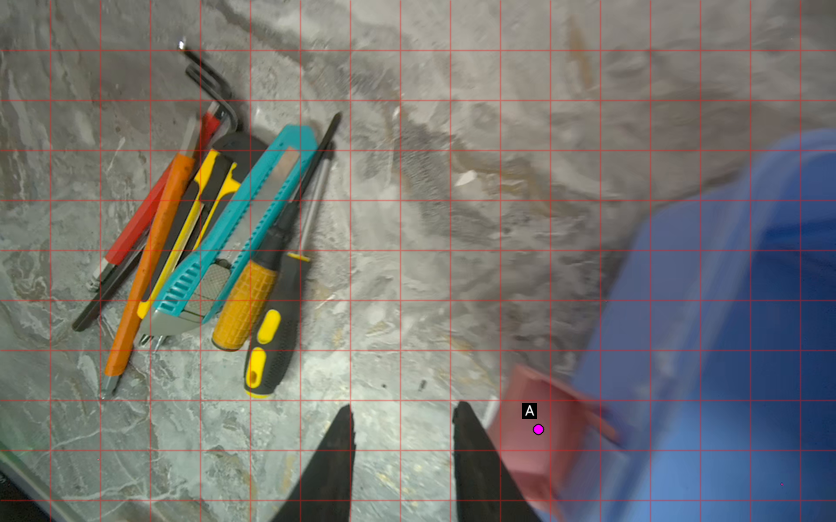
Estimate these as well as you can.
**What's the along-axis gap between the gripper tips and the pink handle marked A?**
1.2 cm

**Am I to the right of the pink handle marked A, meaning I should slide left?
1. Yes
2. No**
2

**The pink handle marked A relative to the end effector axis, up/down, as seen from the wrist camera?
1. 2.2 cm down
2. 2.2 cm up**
1

